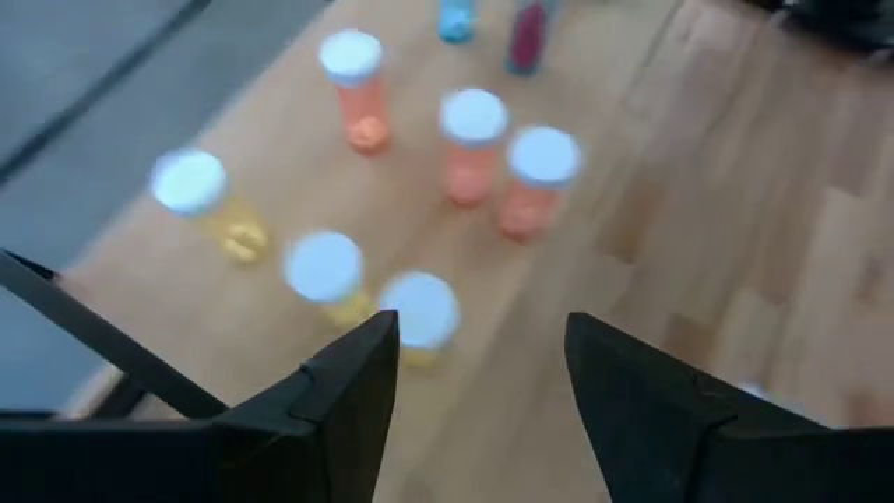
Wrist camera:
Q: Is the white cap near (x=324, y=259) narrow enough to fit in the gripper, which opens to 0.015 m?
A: no
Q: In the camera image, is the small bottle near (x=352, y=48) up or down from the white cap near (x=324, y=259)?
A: up
